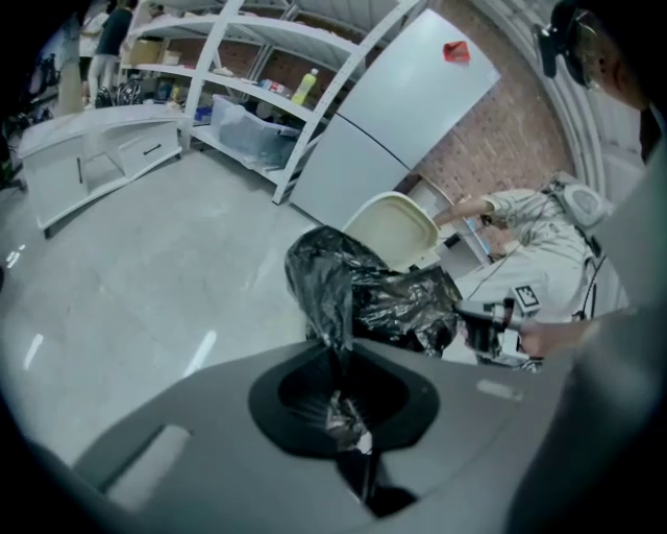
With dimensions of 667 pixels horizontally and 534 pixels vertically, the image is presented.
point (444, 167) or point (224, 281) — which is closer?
point (224, 281)

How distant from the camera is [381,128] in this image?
0.679 m

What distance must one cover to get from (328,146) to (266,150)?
38.1 centimetres

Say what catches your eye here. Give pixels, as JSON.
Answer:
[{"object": "cream bin", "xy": [391, 223]}, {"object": "bag", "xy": [365, 298]}]

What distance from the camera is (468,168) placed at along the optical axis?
1122mm

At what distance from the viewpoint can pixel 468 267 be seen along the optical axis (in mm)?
1312

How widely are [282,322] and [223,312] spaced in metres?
0.254

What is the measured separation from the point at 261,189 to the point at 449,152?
5.524ft

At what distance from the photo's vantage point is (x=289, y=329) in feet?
2.160

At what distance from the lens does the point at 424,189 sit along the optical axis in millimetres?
1109

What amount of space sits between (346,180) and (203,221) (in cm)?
85.4

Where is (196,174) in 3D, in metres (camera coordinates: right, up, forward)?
(-0.942, 0.596, 0.807)

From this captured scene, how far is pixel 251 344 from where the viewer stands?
54.1 cm

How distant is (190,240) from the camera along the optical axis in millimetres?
604

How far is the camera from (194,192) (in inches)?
29.12

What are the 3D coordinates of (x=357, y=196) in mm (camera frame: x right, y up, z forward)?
(161, 414, 971)

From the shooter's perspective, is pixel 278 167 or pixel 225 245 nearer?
pixel 225 245

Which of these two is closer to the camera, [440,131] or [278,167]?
[440,131]
